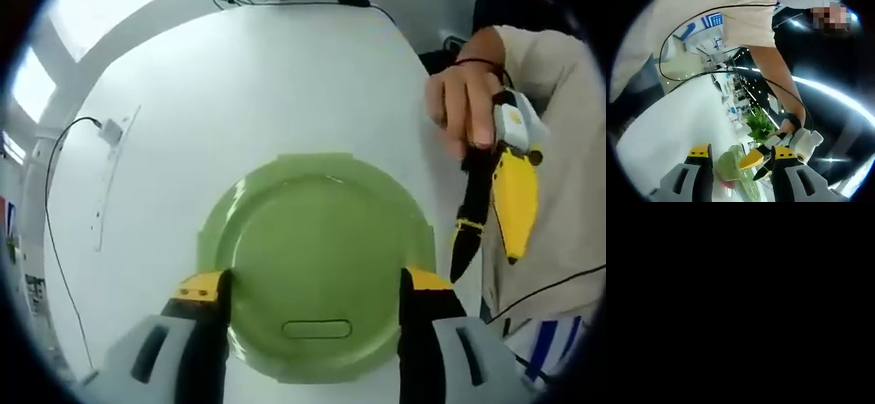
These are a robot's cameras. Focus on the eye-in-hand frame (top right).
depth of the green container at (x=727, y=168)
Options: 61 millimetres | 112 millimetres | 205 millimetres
112 millimetres
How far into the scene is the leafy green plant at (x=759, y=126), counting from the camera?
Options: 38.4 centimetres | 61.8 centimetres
61.8 centimetres
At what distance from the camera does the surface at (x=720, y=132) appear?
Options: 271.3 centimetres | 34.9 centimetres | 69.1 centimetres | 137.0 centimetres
34.9 centimetres
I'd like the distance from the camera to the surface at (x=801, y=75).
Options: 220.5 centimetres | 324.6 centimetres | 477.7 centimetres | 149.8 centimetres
220.5 centimetres
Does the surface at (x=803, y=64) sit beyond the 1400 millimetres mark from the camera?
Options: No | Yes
Yes
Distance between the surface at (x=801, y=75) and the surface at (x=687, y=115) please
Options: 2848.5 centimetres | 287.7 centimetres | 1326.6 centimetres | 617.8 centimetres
287.7 centimetres
